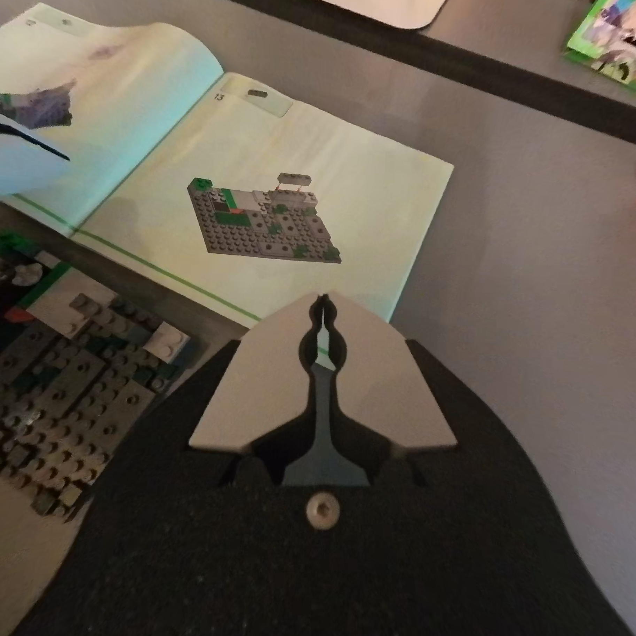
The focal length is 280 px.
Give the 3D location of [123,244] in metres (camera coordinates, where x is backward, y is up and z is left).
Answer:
(-0.173, 0.045, 0.118)

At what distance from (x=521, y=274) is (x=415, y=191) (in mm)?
89

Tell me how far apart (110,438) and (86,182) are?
15.5cm

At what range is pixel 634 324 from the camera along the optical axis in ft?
0.560

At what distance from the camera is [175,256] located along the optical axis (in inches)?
6.77

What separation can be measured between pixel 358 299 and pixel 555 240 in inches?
5.75

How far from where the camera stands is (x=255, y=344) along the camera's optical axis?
0.095 m

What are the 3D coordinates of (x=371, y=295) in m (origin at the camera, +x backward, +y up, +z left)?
(-0.170, 0.014, -0.033)

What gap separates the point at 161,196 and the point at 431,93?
0.231 m

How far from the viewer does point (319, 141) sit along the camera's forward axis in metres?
0.206

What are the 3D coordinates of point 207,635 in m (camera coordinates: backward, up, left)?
(-0.038, -0.042, 0.015)

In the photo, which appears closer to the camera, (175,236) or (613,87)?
(175,236)

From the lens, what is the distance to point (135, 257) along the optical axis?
17.1 centimetres

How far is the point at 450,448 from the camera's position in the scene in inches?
2.49

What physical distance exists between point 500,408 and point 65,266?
0.853ft

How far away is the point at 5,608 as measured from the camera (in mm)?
122

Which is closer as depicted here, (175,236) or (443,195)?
(175,236)

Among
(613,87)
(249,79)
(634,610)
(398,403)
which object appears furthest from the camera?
(613,87)

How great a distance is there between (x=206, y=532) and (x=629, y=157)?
354mm

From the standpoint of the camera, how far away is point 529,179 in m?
0.204

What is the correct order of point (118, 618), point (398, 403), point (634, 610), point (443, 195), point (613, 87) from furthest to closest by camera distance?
point (613, 87) → point (443, 195) → point (634, 610) → point (398, 403) → point (118, 618)

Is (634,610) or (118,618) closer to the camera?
(118,618)

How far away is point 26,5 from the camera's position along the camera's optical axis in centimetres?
24.8
